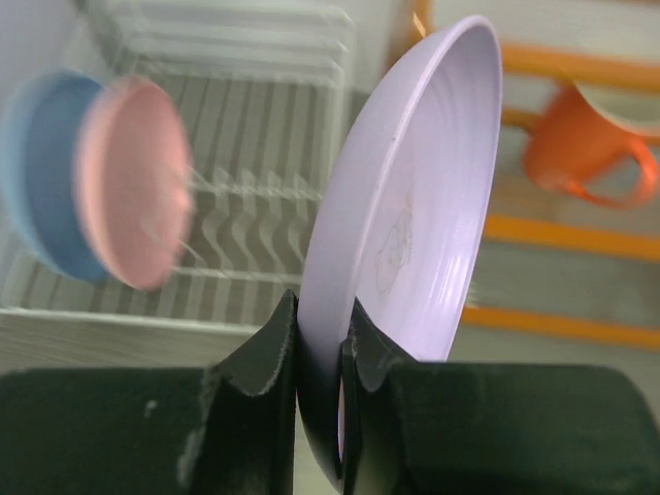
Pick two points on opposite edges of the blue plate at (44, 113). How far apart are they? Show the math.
Physical size: about 16.4 cm
Edge pixels: (50, 73), (53, 269)
Apparent size = sqrt((53 - 50)^2 + (269 - 73)^2) = 196 px
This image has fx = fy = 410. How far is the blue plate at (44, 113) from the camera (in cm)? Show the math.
Distance from the camera = focal length * physical size / apparent size = 410 * 16.4 / 196 = 34.3 cm
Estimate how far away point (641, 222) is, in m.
0.361
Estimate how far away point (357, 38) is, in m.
0.530
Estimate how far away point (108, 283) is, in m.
0.446
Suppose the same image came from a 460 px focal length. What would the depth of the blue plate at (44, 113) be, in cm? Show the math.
Distance from the camera = focal length * physical size / apparent size = 460 * 16.4 / 196 = 38.5 cm
